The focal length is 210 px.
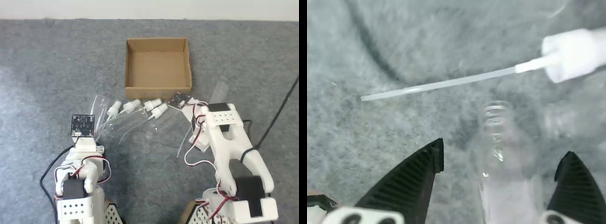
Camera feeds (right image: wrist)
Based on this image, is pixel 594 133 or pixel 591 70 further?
pixel 594 133

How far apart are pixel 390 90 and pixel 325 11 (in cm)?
5.1

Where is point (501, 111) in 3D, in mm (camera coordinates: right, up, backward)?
(25, 1, -130)

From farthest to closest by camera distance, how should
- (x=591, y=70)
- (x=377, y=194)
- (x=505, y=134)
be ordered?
(x=505, y=134) > (x=591, y=70) > (x=377, y=194)

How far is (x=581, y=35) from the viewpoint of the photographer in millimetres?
102

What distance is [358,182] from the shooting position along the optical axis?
15.1 centimetres

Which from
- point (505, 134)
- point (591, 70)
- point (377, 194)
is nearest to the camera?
point (377, 194)

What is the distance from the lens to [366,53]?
0.382 feet

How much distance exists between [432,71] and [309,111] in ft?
0.266

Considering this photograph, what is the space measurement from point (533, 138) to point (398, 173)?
86 millimetres

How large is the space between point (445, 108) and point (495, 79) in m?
0.034

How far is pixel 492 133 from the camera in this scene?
135mm

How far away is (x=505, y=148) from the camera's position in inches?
5.48

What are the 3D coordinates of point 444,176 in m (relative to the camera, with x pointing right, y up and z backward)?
(-0.011, -0.045, -0.148)

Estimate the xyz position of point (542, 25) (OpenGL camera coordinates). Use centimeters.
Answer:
(4.3, 4.6, -11.3)

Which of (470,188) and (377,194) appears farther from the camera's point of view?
(470,188)

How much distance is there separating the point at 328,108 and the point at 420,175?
0.248 feet

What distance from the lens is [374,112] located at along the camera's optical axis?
5.10 inches

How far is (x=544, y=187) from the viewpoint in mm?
152

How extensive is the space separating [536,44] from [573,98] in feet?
0.133

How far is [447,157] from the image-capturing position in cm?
14.2

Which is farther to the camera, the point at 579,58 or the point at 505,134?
the point at 505,134

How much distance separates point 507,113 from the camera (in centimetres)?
13.0
